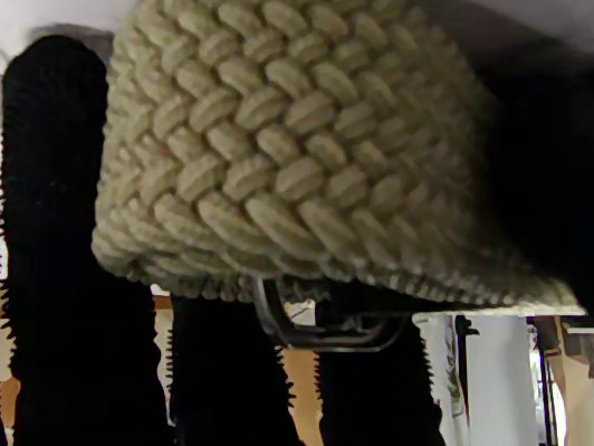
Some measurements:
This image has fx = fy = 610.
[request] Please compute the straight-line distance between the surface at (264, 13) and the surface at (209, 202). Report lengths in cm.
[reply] 2.1 centimeters.
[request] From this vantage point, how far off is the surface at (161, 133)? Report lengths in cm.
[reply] 6.5 centimeters.
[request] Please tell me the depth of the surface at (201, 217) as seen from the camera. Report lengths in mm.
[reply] 63 millimeters.
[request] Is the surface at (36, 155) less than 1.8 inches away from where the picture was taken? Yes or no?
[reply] No.
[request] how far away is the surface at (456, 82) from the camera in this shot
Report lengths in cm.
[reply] 7.5 centimeters.
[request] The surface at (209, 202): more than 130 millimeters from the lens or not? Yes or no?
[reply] No.
